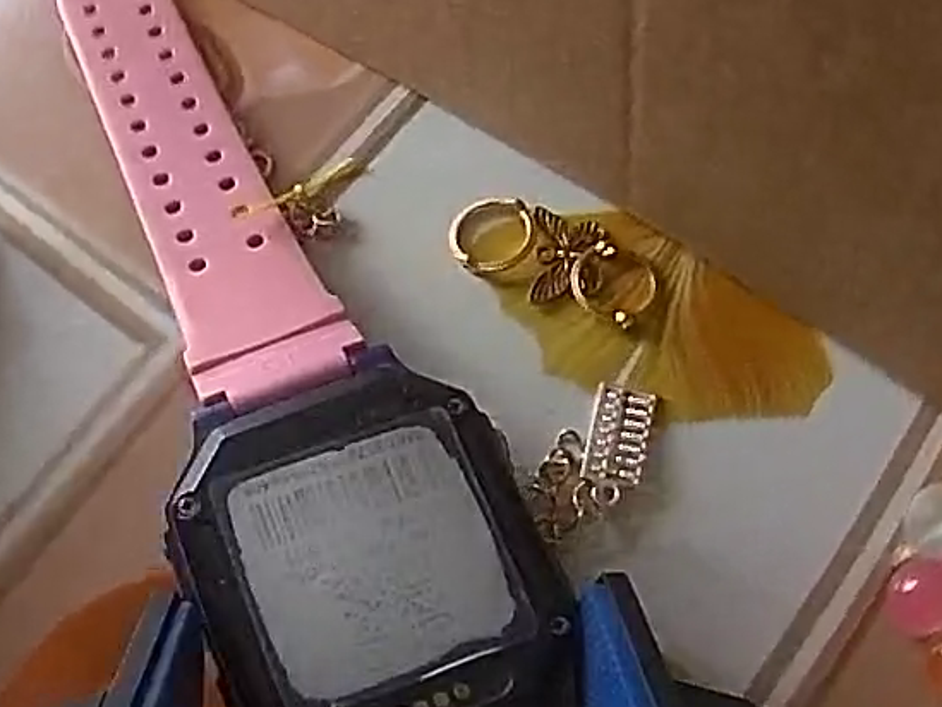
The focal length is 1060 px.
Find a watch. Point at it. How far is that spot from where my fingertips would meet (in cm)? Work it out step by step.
Where the fingertips would meet: pixel (390, 647), depth ≈ 12.9 cm
Watch: pixel (369, 575), depth ≈ 11.9 cm
Ahead = object depth − fingertip depth = 11.9 − 12.9 = -1.0 cm
Right of the fingertips ≈ -0.2 cm
Down from the fingertips ≈ -1.1 cm
Distance = √(ahead² + right² + down²) = √((-1.0)² + (-0.2)² + (-1.1)²) = 1.5 cm
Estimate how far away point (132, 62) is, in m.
0.17
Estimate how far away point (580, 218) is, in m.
0.15
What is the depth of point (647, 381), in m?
0.14
